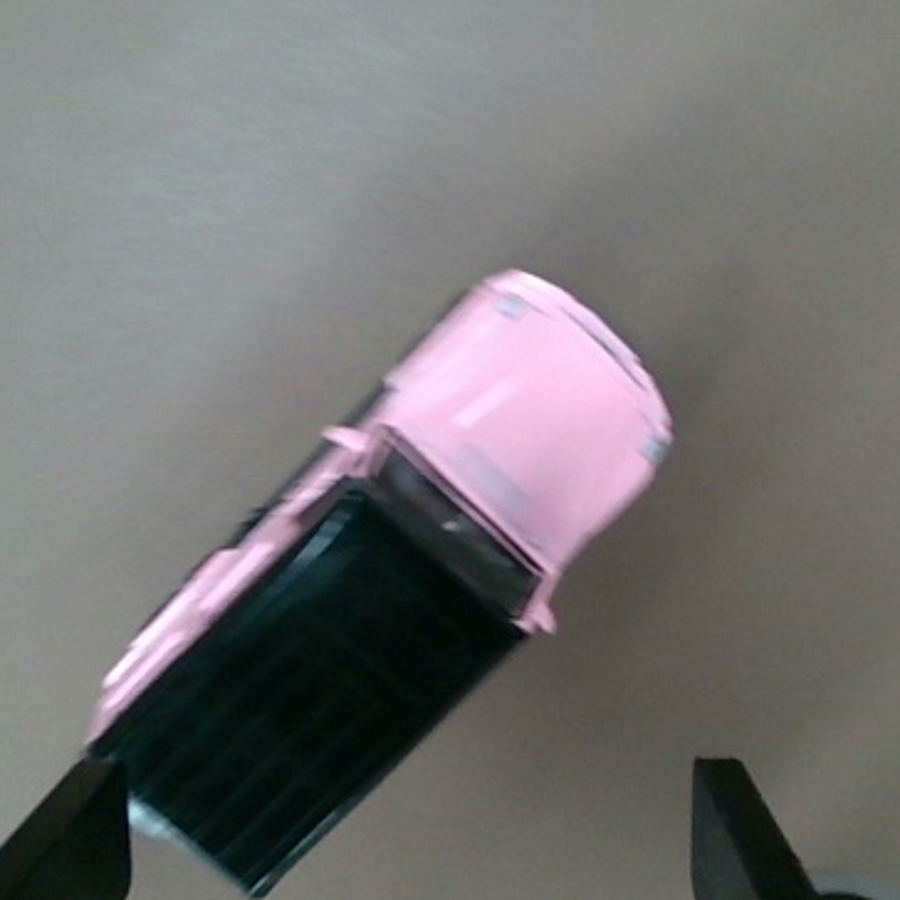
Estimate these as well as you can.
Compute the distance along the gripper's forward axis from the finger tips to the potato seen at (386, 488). I can't find the potato in this picture.
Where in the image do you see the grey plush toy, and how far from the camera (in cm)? I can't find the grey plush toy in this picture.
